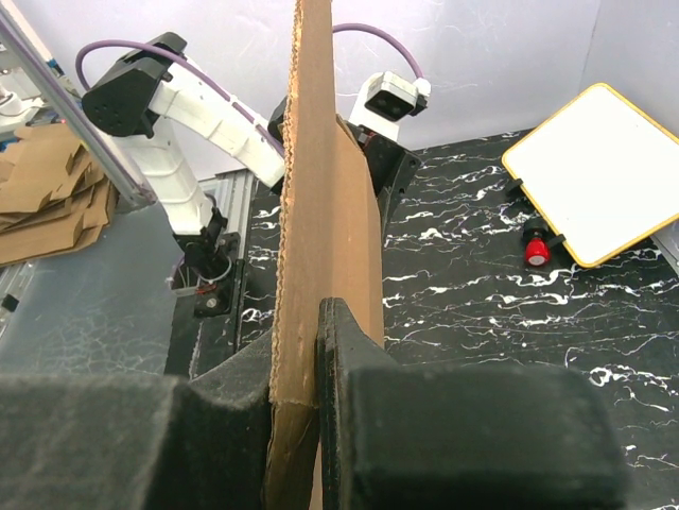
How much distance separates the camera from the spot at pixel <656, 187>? 24.1 inches
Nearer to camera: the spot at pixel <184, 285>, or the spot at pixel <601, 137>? The spot at pixel <601, 137>
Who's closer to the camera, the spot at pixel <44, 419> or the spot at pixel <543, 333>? The spot at pixel <44, 419>
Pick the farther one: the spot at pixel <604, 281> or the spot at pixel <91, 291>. The spot at pixel <91, 291>
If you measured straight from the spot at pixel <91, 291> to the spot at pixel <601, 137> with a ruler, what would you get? 39.4 inches
